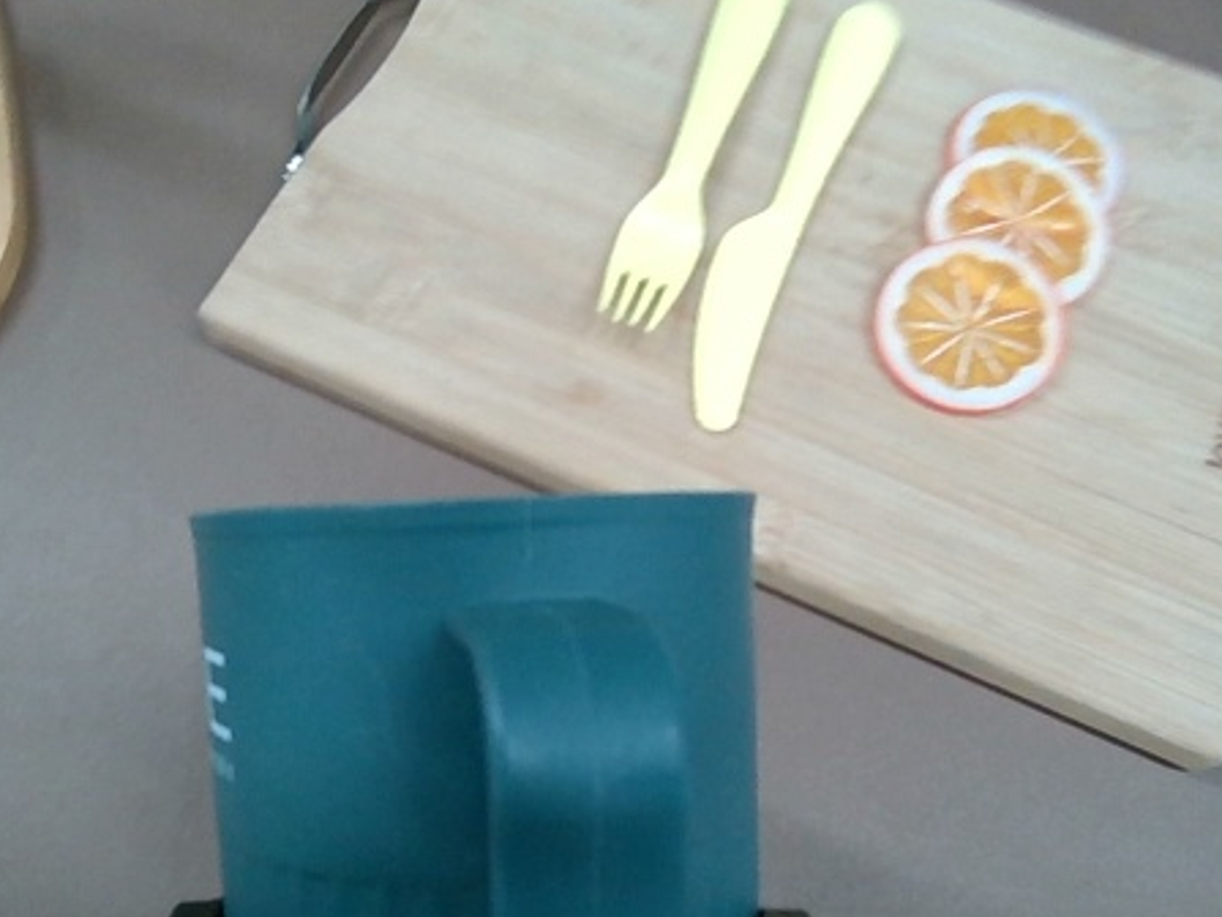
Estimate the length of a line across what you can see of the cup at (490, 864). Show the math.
True size ≈ 6.7 cm
Edge pixels: (225, 872), (757, 857)
Apparent size = √((757 − 225)² + (872 − 857)²) = 532 px
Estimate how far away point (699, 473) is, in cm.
31.4
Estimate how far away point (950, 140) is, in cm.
35.0
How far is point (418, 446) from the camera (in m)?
0.330
